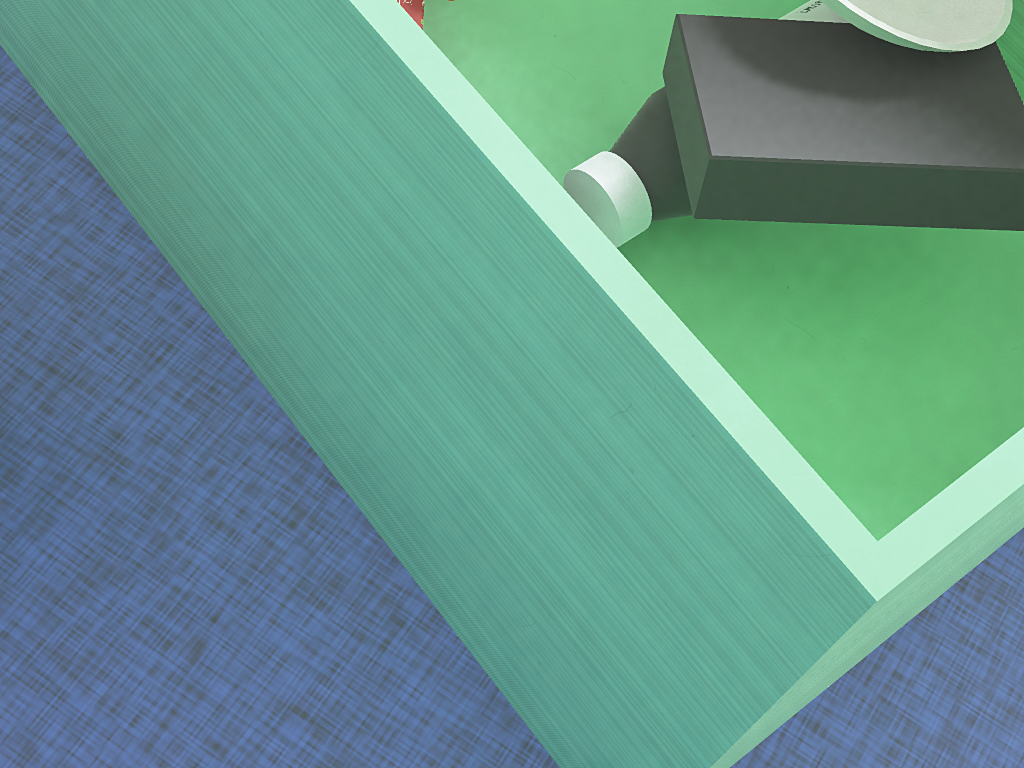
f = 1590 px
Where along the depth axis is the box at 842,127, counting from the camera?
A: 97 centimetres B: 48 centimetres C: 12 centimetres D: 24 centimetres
B
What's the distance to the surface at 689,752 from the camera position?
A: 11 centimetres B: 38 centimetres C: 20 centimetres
B
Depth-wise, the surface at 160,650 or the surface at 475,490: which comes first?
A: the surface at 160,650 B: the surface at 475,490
B
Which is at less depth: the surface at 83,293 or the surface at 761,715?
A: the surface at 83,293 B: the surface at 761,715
B
